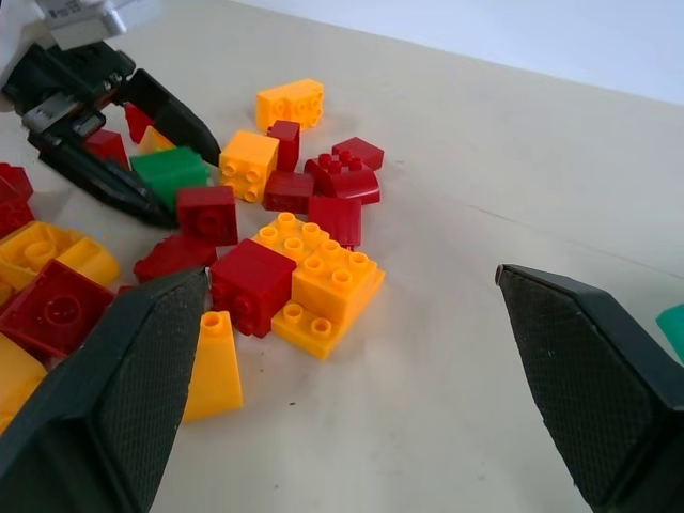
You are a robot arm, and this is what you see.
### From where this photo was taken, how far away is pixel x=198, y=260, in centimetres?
It's roughly 21.8 centimetres from the lens.

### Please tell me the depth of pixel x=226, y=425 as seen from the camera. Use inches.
6.9 inches from the camera.

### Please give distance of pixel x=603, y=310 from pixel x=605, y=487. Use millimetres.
28 millimetres

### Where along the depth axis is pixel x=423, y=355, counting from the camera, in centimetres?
Looks like 20.8 centimetres.

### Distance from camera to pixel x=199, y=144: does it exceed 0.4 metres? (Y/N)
N

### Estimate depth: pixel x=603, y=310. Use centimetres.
Roughly 7.1 centimetres from the viewpoint.

